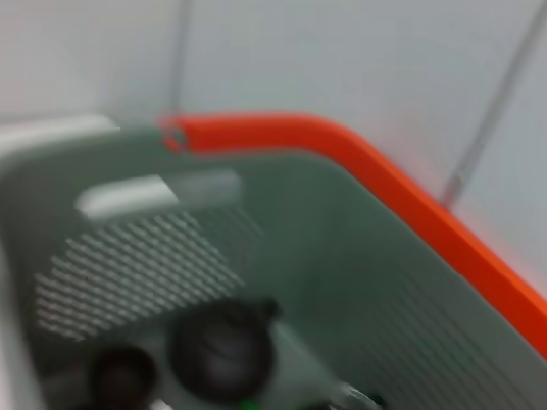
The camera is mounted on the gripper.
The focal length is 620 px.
The straight-line distance between the surface at [394, 243] and the surface at [531, 194] is 9.7 cm.
The estimated depth of the surface at [40, 261] from the camera is 37.8 cm.
Of the surface at [113, 90] and the surface at [15, 197], the lower depth value goes to the surface at [15, 197].
Looking through the camera, the surface at [409, 141] is about 43.5 cm away.
Of the pair the surface at [394, 243] and the surface at [531, 194], the one farther out is the surface at [394, 243].
The surface at [532, 302] lies at roughly 35.7 cm from the camera.
